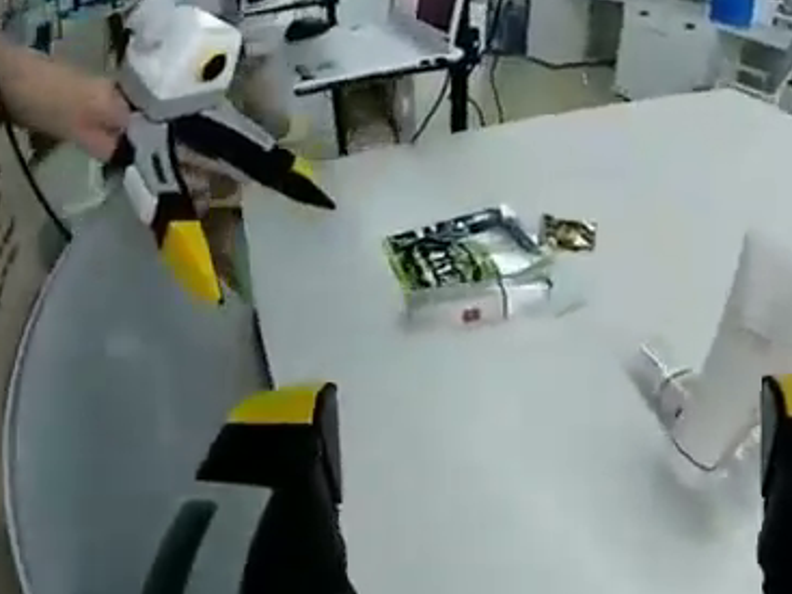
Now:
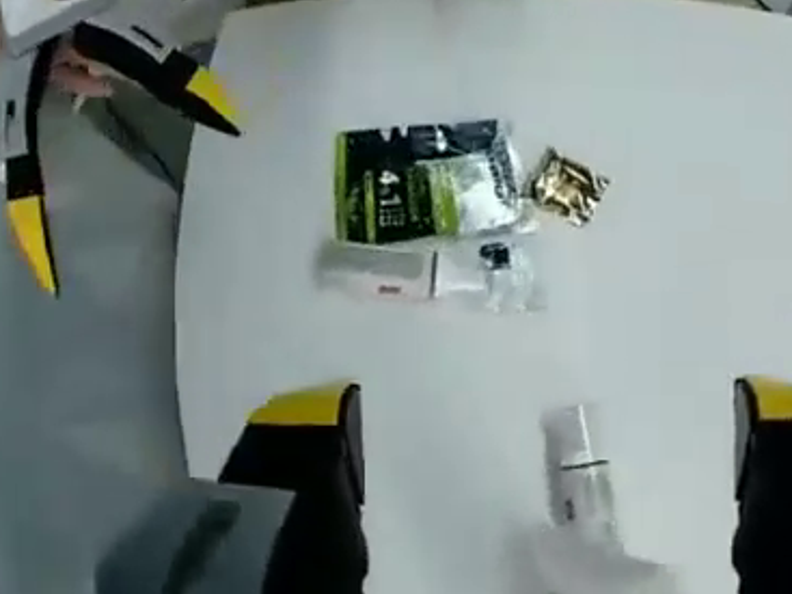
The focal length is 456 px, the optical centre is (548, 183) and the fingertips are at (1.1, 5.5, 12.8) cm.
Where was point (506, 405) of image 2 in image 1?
[591, 370]
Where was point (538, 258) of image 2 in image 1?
[567, 278]
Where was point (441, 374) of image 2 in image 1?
[532, 363]
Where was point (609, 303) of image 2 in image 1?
[633, 290]
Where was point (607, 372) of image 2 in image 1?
[658, 326]
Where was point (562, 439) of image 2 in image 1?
[648, 377]
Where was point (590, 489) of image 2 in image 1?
[685, 396]
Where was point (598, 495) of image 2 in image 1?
[693, 398]
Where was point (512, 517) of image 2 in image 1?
[636, 443]
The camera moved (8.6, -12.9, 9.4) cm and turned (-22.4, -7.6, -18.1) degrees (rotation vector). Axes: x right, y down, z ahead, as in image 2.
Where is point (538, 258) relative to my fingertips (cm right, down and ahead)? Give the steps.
Match in image 1: (567, 278)
Lens distortion: small
Corrected for the turn = (567, 278) rotated by (22.4, 7.6, 18.1) degrees = (625, 111)
Shift in y = 111 - 258 = -147 px
Pixels from centre = 111 - 183 = -72 px
Depth = (focal length · move down - pixels from centre · move ahead) / shift = (456 · (-12.9) - (-72) · 9.4) / (-147) = (-5882.4 - (-676.8)) / (-147) = -5205.6 / (-147) = 35.4 cm
Right of the camera = (x - centre x) · depth / focal length = (538 - 548) · 35.4 / 456 = -0.8 cm
Down from the camera = (y - centre y) · depth / focal length = (258 - 183) · 35.4 / 456 = 5.8 cm
Offset = (right, down, depth) - fingertips = (-0.8, 5.8, 35.4) - (1.1, 5.5, 12.8) = (-1.9, 0.3, 22.6) cm
Is that point where the fingertips would close? no
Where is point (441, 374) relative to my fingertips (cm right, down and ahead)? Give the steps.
Match in image 1: (532, 363)
Lens distortion: large, but it has little effect on this depth
Corrected for the turn = (532, 363) rotated by (22.4, 7.6, 18.1) degrees = (567, 175)
Shift in y = 175 - 374 = -199 px
Pixels from centre = 175 - 183 = -8 px
Depth = (focal length · move down - pixels from centre · move ahead) / shift = (456 · (-12.9) - (-8) · 9.4) / (-199) = (-5882.4 - (-75.2)) / (-199) = -5807.2 / (-199) = 29.2 cm
Right of the camera ≈ -7.5 cm
Down from the camera ≈ 13.3 cm
Offset = (right, down, depth) - fingertips = (-7.5, 13.3, 29.2) - (1.1, 5.5, 12.8) = (-8.6, 7.8, 16.4) cm
Is that point where the fingertips would close? no
